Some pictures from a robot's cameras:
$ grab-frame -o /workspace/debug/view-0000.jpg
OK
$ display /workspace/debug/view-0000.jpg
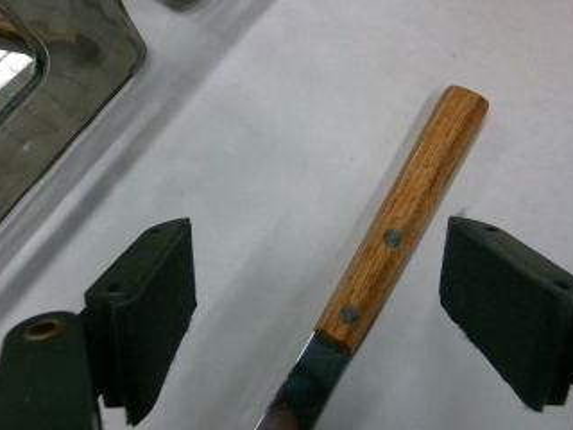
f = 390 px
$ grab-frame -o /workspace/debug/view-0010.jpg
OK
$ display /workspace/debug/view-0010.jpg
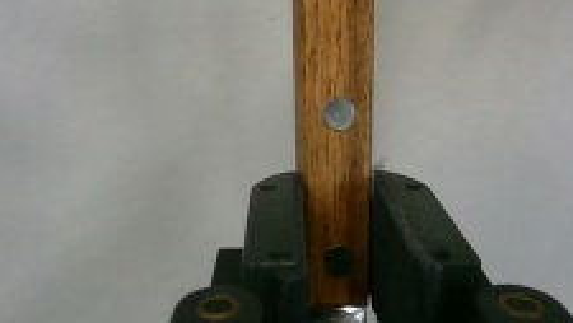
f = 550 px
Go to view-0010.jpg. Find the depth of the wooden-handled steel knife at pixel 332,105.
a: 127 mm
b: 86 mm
b
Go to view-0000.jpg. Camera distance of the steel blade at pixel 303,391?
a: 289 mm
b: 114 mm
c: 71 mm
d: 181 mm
b
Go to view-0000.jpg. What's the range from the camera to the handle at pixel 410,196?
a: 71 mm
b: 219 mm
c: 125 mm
c
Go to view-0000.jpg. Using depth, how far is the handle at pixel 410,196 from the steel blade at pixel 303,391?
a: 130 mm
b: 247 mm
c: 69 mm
c
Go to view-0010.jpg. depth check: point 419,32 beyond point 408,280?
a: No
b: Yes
b
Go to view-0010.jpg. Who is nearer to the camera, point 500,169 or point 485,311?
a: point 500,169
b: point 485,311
b
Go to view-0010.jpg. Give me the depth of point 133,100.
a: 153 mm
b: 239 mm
a
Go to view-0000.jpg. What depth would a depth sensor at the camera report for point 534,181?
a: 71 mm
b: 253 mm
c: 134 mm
c
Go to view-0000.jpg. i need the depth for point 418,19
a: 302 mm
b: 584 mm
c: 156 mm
c
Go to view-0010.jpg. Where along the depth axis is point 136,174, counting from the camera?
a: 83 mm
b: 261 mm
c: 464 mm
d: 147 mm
d
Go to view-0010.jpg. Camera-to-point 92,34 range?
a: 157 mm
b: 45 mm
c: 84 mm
a
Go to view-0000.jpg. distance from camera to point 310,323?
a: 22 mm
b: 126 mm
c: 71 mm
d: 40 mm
b
